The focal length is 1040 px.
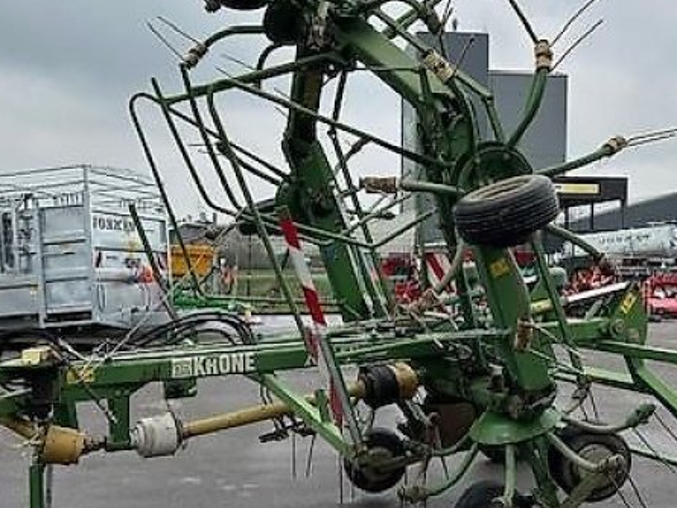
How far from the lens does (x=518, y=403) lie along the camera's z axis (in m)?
4.55

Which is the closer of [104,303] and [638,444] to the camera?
[638,444]

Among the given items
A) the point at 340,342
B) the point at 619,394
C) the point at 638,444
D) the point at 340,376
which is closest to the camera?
the point at 340,376

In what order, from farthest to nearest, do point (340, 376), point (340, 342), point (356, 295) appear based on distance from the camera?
point (356, 295), point (340, 342), point (340, 376)

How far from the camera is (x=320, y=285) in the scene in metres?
5.92

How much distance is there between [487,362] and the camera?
505 cm

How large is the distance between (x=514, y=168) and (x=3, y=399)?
243cm

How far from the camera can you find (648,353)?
5.13 m

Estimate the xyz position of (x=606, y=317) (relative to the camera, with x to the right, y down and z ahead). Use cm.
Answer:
(144, 34, 552)

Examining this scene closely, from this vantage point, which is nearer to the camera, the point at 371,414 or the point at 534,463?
the point at 534,463

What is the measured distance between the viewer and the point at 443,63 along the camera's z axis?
183 inches

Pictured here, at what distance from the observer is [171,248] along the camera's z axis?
14391 mm

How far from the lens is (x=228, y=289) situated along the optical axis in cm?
818

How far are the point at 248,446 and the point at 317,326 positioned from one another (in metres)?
4.11

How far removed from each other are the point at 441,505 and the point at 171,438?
2201 millimetres

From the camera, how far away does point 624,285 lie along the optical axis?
5.57m

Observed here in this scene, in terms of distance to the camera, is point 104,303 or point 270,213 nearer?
point 270,213

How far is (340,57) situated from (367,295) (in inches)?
55.3

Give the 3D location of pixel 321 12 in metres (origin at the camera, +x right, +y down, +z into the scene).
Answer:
(-0.08, -1.13, 4.89)

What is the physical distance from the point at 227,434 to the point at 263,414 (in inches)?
143

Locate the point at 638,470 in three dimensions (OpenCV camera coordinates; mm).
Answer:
(1999, 1447, 6822)

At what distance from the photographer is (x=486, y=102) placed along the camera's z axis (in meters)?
4.75

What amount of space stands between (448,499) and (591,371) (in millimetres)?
1652
